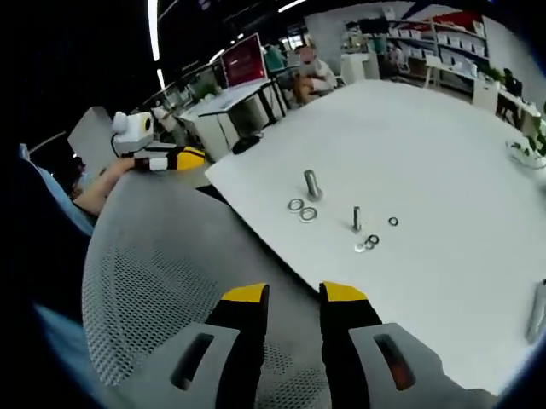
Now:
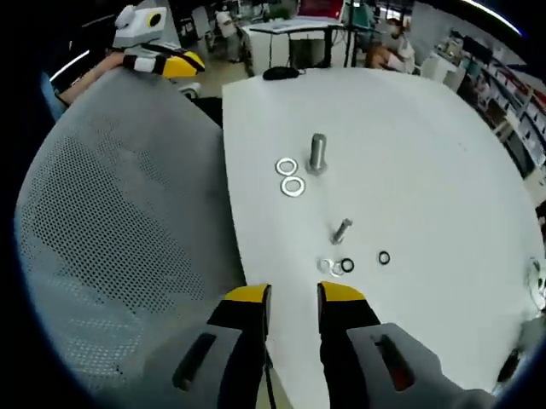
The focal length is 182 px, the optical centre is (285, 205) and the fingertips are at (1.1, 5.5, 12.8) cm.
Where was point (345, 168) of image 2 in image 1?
[335, 185]
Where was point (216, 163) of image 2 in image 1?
[240, 228]
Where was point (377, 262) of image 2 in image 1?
[390, 225]
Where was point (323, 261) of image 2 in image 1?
[357, 245]
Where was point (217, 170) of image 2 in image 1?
[244, 233]
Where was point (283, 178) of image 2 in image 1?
[297, 214]
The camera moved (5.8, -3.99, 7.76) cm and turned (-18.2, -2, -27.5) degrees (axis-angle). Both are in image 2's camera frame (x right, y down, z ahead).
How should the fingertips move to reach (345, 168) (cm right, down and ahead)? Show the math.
Match in image 1: (335, 185)
Lens distortion: too large to triangulate
Depth by eye ≈ 28.2 cm
Right of the camera ≈ 9.8 cm
Down from the camera ≈ -6.1 cm
From the fingertips = (right, down, depth) − fingertips = (9.8, -6.1, 28.2) − (1.1, 5.5, 12.8) = (8.7, -11.6, 15.4) cm
Between the fingers? no
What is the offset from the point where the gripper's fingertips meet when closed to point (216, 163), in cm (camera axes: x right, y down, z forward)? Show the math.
Match in image 1: (240, 228)
Lens distortion: too large to triangulate
Depth by eye ≈ 31.4 cm
Right of the camera ≈ -13.0 cm
Down from the camera ≈ -7.9 cm
From the fingertips = (right, down, depth) − fingertips = (-13.0, -7.9, 31.4) − (1.1, 5.5, 12.8) = (-14.1, -13.4, 18.6) cm
Between the fingers? no
